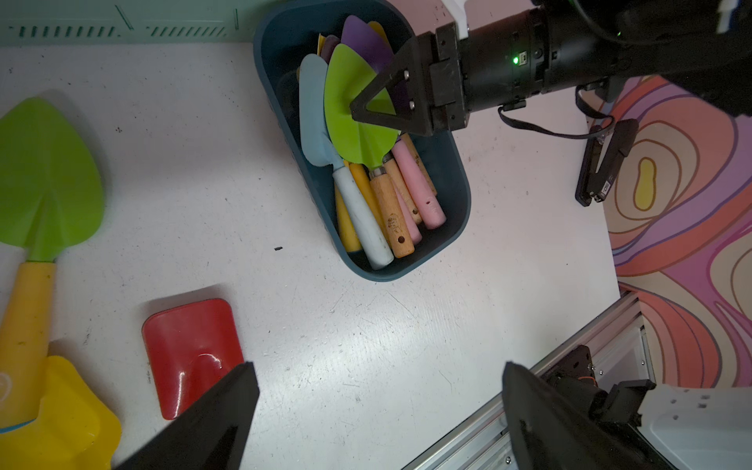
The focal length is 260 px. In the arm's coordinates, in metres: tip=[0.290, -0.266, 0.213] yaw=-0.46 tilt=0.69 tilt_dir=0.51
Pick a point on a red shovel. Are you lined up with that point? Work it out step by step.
Red shovel: at (191, 353)
Spot straight below the gripper: (297, 298)
Gap right in the image ≈ -0.089 m
Gap up in the image ≈ -0.036 m
Image right, in the arm's axes = (cos(yaw), sin(yaw)) = (cos(-0.46), sin(-0.46)) = (0.896, -0.444)
Image up, in the arm's axes = (-sin(yaw), cos(yaw)) = (0.444, 0.896)
Move = gap right × image right + gap up × image up = -0.089 × (0.896, -0.444) + (-0.036) × (0.444, 0.896) = (-0.096, 0.007) m
Target = tip + move = (0.290, -0.266) + (-0.096, 0.007) = (0.194, -0.259) m
Distance to move = √((-0.096)² + 0.007²) = 0.096 m
Lined up (within 0.02 m)? 0.096 ≥ 0.02, so no
